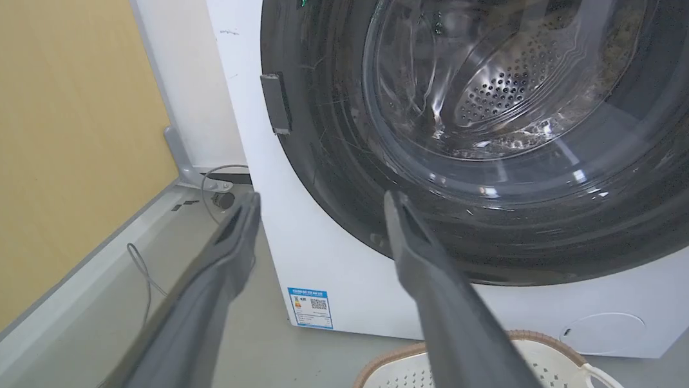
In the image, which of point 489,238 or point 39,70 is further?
point 39,70

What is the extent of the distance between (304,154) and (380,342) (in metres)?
0.41

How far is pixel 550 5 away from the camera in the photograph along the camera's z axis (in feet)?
0.99

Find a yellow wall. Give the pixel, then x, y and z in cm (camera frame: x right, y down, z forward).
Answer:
(16,120), at (-64.4, -14.4, 55.1)

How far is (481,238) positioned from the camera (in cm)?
37.6

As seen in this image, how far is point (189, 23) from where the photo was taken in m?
0.80

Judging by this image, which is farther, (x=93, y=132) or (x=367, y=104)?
(x=93, y=132)

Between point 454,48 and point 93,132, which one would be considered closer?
point 454,48

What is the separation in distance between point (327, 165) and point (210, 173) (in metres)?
0.86

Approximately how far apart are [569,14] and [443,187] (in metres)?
0.22

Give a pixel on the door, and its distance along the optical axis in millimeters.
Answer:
(333, 151), 340 millimeters

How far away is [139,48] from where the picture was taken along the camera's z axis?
31.88 inches

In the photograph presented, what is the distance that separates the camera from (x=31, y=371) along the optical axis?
57.6 centimetres

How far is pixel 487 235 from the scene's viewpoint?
1.229 feet

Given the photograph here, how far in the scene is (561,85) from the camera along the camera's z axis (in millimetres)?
350

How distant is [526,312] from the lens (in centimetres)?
46.6

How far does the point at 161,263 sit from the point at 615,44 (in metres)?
0.97

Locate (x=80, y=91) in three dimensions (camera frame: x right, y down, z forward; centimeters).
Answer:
(-61.2, -23.6, 66.8)

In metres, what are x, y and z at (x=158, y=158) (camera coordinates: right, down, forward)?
(-0.572, -0.106, 0.924)
